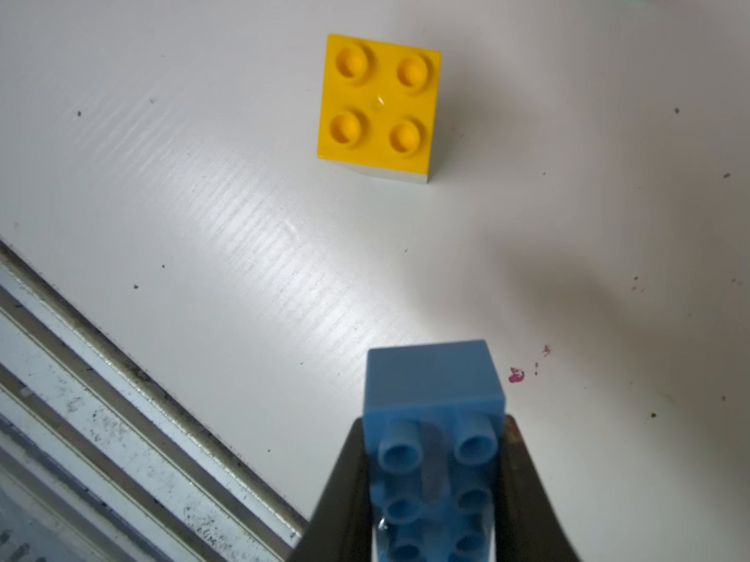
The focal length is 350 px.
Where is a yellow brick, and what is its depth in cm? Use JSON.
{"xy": [377, 98], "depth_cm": 9.9}
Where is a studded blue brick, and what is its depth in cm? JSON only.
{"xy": [432, 385], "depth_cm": 8.7}
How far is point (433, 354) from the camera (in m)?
0.10
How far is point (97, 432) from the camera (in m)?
0.18
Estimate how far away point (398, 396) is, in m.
0.08
